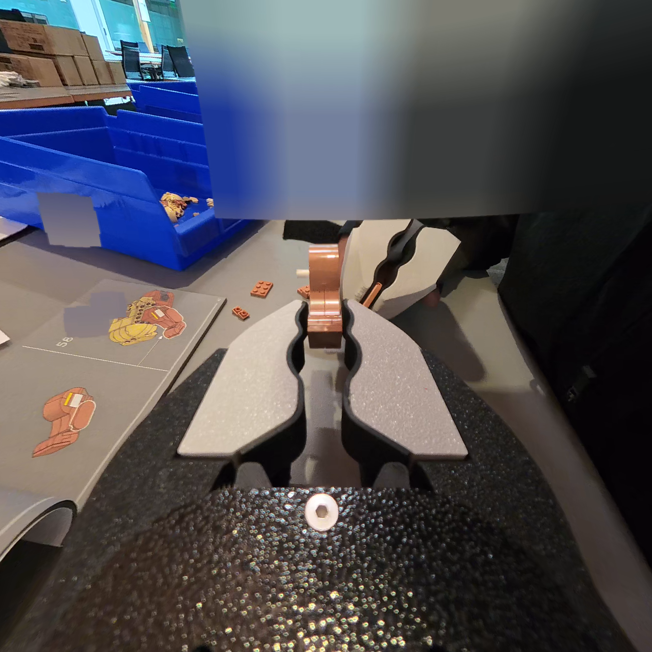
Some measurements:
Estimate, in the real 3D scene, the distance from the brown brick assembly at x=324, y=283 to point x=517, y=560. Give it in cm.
11.5 cm

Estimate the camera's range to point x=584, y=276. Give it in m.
0.192 m

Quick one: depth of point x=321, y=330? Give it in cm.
12.4 cm

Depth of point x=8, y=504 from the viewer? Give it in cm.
11.9 cm

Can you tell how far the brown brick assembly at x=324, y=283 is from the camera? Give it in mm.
137 mm

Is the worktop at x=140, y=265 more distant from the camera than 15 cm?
Yes

